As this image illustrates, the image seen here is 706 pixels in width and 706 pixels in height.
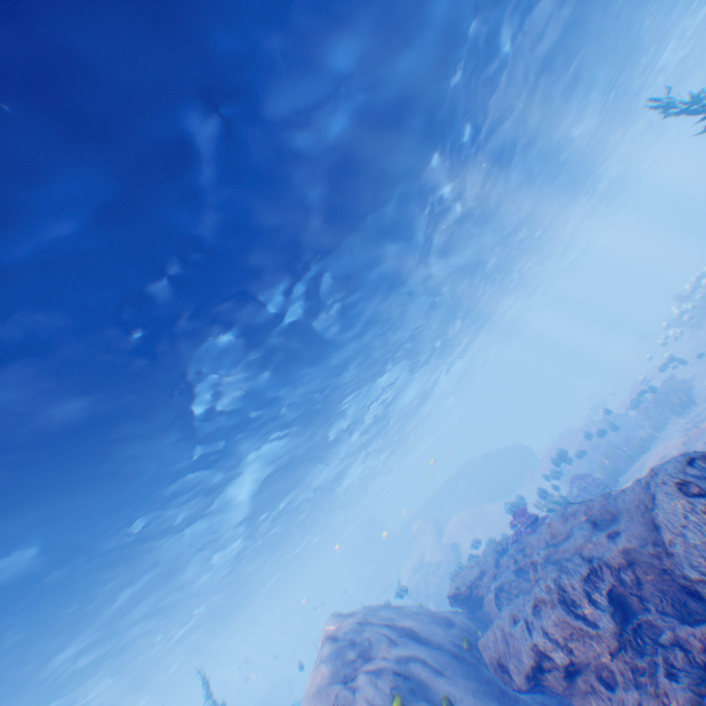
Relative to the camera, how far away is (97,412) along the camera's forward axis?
346 inches

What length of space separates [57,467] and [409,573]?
3240 centimetres

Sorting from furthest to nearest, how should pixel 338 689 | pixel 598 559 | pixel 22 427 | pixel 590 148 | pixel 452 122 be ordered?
pixel 590 148, pixel 452 122, pixel 22 427, pixel 338 689, pixel 598 559

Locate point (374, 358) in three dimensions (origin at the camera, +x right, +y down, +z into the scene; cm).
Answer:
(117, 31, 1972)

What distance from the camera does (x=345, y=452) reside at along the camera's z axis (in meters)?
27.6

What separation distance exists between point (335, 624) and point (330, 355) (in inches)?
376

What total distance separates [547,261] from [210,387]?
123 feet

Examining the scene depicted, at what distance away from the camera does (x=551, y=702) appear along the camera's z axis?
7415 mm

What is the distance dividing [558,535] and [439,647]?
3.74 metres

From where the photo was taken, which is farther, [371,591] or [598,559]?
[371,591]

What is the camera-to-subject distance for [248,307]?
404 inches

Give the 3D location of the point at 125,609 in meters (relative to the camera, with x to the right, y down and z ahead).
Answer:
(-10.91, 12.30, 17.00)

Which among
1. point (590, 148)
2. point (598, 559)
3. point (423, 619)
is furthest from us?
point (590, 148)

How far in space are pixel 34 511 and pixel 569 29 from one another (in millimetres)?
23212

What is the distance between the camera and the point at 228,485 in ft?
54.4

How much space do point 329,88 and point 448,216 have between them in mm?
9060

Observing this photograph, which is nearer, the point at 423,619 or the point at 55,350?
the point at 55,350

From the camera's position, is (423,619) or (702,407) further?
(702,407)

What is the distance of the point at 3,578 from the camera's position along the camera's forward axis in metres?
10.0

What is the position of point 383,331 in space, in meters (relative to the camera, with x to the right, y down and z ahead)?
(1.54, -1.08, 18.29)

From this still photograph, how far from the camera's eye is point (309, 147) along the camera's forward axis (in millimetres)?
8440

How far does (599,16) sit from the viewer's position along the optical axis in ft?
46.4

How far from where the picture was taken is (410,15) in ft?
26.8
